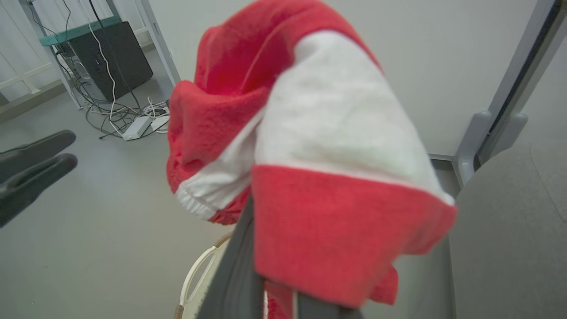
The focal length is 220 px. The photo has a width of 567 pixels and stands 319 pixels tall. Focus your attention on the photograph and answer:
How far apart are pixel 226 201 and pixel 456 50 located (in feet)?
2.06

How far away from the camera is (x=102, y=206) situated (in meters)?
0.80

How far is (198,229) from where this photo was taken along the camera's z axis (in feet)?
2.21

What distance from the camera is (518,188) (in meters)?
0.28

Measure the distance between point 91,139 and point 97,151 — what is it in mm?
188

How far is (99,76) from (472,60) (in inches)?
76.84

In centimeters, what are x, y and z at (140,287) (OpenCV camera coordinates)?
(-37.7, 34.7, 56.0)

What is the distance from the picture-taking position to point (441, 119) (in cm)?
59.1

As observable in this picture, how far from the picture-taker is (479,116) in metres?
0.54

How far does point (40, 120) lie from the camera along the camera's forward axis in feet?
5.12

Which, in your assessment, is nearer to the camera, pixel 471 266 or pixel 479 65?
pixel 471 266

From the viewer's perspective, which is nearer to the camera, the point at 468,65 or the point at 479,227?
the point at 479,227

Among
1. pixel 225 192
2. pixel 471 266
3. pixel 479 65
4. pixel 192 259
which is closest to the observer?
pixel 225 192

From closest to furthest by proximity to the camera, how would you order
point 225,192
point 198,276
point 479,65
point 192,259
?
point 225,192, point 198,276, point 479,65, point 192,259

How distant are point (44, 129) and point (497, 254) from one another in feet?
7.47

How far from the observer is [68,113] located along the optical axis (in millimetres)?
1547

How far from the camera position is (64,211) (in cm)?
81.5

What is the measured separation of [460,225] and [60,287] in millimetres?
1027

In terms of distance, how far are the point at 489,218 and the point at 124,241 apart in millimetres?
910

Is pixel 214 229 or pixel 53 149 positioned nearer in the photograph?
pixel 53 149

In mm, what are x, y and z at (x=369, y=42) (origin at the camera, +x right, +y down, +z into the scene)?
(216, -285, 528)

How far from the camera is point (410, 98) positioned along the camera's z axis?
0.58m

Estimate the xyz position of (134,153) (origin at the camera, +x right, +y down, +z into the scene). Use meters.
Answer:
(-0.712, -0.021, 1.036)
